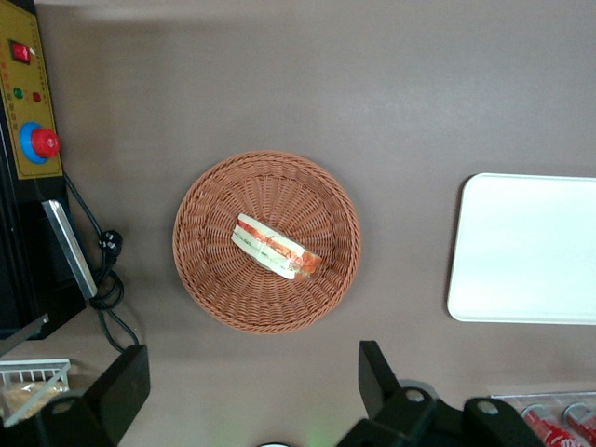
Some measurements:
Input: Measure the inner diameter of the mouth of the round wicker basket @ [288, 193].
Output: 277 millimetres
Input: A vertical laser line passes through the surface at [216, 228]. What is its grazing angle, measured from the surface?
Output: 86°
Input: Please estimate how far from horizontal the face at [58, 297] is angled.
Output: 88°
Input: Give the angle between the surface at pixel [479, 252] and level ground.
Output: 0°
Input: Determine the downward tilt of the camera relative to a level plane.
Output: 79°
